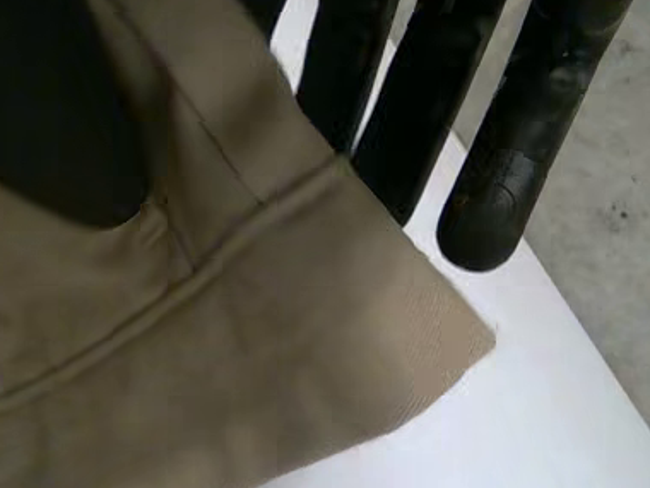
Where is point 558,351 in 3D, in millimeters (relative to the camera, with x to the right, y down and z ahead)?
(167, 78, 497)

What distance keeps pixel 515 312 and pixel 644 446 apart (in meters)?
0.160

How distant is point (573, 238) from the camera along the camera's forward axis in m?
0.594

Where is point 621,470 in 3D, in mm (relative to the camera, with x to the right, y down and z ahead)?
(197, 151, 462)

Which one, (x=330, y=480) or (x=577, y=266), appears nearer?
(x=330, y=480)

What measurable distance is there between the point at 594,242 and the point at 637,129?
9.7cm

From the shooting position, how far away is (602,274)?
0.583 meters

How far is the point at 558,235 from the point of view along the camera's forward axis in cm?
60.0

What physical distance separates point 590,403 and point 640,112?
0.789 ft

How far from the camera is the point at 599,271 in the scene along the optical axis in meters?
0.584

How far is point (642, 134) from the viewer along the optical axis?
0.564 meters

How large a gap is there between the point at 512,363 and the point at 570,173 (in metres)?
0.239

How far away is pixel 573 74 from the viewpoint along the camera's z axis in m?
0.124

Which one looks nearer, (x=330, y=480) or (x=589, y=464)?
(x=330, y=480)

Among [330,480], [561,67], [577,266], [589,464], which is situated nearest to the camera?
[561,67]

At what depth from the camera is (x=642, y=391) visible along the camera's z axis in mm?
571

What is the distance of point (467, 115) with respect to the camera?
63.7 centimetres
